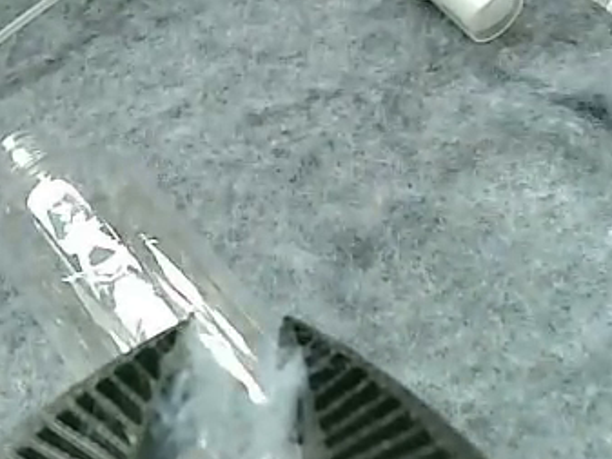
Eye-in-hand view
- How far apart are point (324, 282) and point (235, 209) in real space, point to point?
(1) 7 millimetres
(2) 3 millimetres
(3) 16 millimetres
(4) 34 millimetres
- 4
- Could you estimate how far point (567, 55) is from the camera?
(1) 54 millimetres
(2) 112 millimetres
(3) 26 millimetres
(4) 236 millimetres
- 4
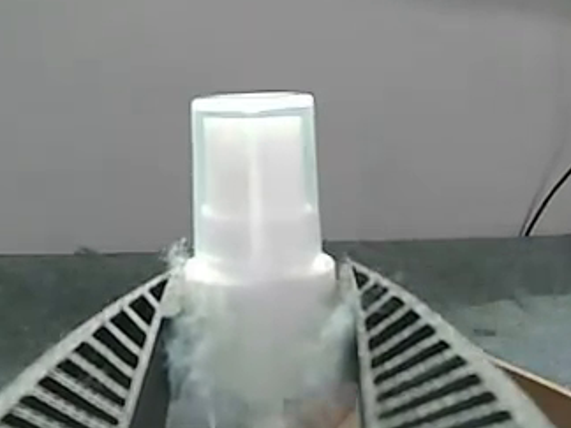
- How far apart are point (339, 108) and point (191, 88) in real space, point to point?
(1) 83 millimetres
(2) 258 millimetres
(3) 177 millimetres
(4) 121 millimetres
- 4
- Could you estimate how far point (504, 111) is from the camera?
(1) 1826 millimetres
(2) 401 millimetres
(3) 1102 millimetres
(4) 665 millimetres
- 4
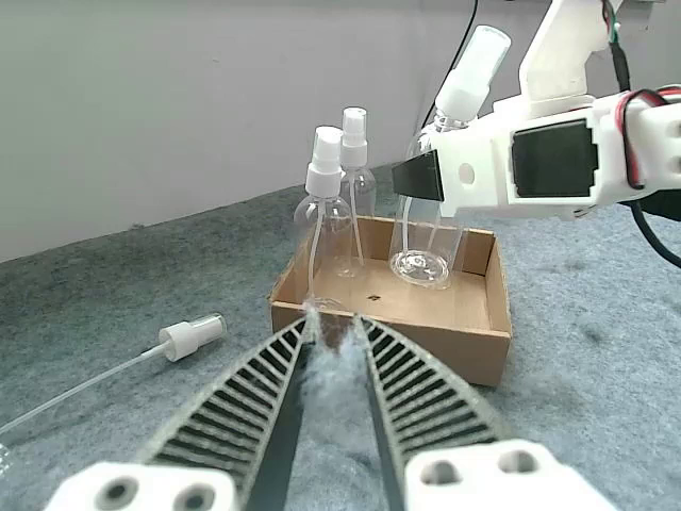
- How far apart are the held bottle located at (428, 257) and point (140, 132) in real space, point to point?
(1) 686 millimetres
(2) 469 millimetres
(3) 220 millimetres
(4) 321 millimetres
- 4
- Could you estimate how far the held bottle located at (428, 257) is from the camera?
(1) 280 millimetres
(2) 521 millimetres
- 1
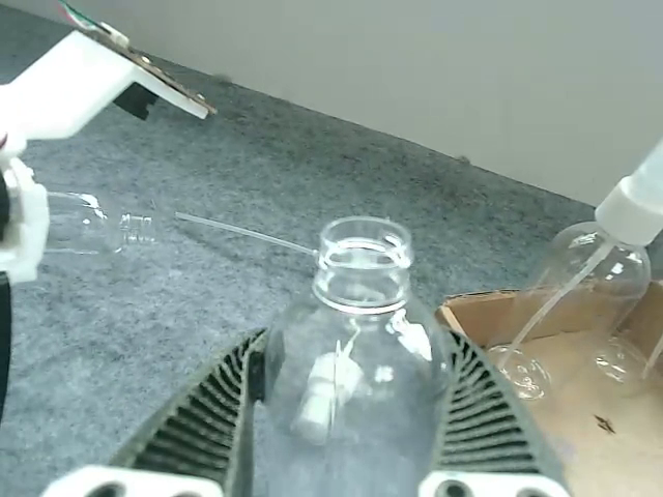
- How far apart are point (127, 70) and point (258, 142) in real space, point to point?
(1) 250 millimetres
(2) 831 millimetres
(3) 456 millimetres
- 1
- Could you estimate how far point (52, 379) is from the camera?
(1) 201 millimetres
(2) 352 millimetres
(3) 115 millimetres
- 1
